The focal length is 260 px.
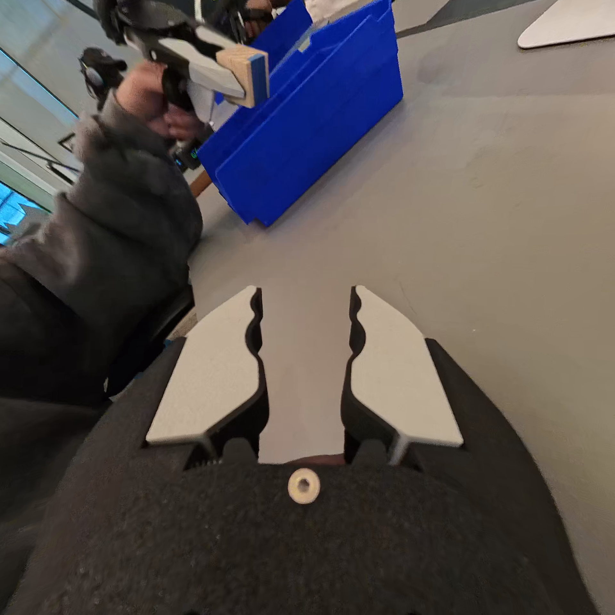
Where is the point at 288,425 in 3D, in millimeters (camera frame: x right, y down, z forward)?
(-15, 91, 199)

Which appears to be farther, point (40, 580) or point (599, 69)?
point (599, 69)

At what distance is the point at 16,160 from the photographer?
11.199ft

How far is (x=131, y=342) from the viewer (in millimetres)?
461

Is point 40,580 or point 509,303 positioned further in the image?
point 509,303

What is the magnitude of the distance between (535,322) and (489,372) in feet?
0.127

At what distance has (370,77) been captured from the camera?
0.324 meters

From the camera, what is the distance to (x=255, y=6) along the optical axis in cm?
67.2

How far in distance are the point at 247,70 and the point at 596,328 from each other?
353mm

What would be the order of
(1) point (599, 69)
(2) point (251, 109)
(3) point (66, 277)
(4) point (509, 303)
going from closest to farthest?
(4) point (509, 303) < (1) point (599, 69) < (3) point (66, 277) < (2) point (251, 109)

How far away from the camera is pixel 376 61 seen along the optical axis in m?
0.316

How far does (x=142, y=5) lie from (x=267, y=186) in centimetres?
21.5

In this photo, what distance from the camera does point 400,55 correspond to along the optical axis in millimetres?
447

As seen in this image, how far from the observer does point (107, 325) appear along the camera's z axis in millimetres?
394

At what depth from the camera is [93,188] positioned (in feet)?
1.122

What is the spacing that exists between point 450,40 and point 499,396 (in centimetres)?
50.7

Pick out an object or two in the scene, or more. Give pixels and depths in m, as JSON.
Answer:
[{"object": "grey table", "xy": [466, 199], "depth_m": 0.217}]

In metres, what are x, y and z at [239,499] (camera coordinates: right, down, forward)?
(-0.012, 0.035, 0.047)
